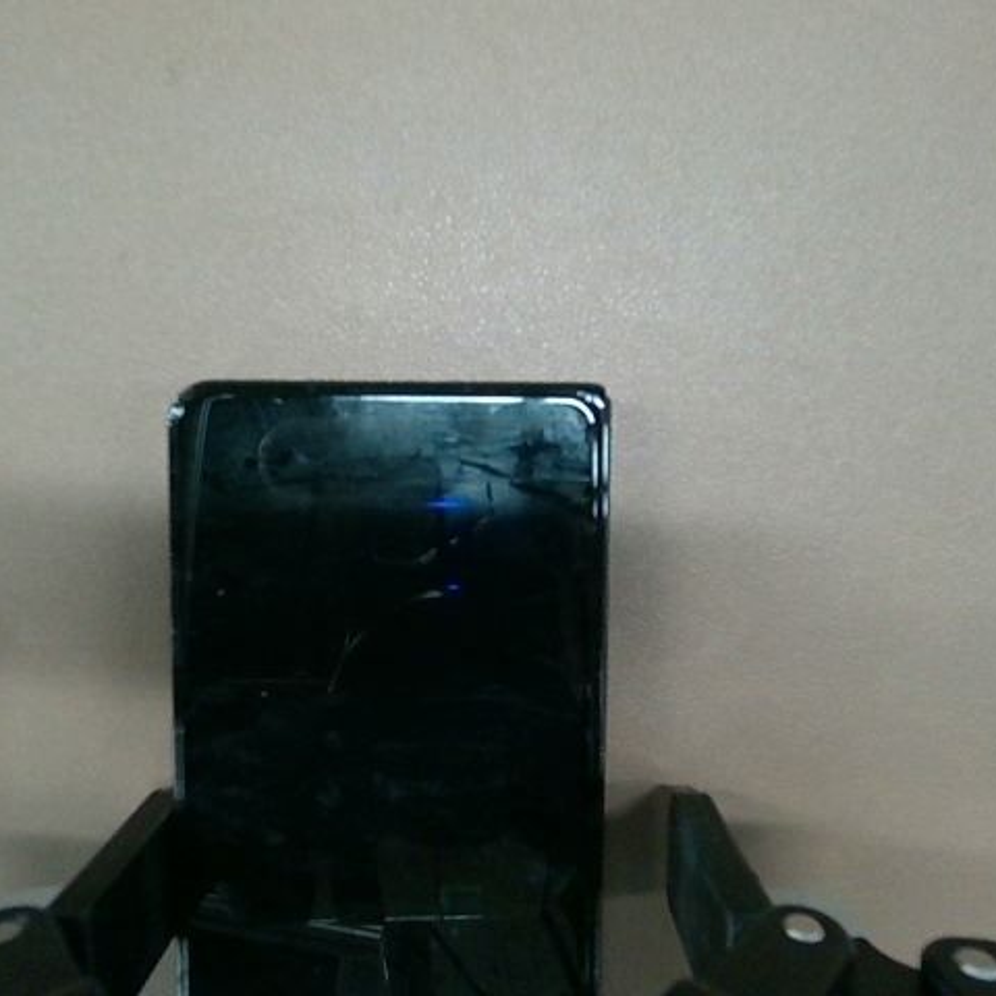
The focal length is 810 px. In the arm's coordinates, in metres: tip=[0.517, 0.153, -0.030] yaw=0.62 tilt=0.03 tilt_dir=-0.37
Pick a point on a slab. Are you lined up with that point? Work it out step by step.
Slab: at (391, 683)
Going straight down, the gripper lands at: (433, 811)
Error right in the picture ≈ -0.003 m
Error up in the picture ≈ 0.040 m
Picture right, in the arm's axes = (cos(yaw), sin(yaw)) = (cos(0.62), sin(0.62)) = (0.814, 0.581)
Picture up, in the arm's axes = (-sin(yaw), cos(yaw)) = (-0.581, 0.814)
Move = error right * picture right + error up * picture up = -0.003 * (0.814, 0.581) + 0.040 * (-0.581, 0.814) = (-0.026, 0.031) m
Target = tip + move = (0.517, 0.153) + (-0.026, 0.031) = (0.491, 0.184) m
Length of the move = sqrt((-0.026)^2 + 0.031^2) = 0.040 m
Lined up (within 0.02 m)? 0.040 >= 0.02, so no
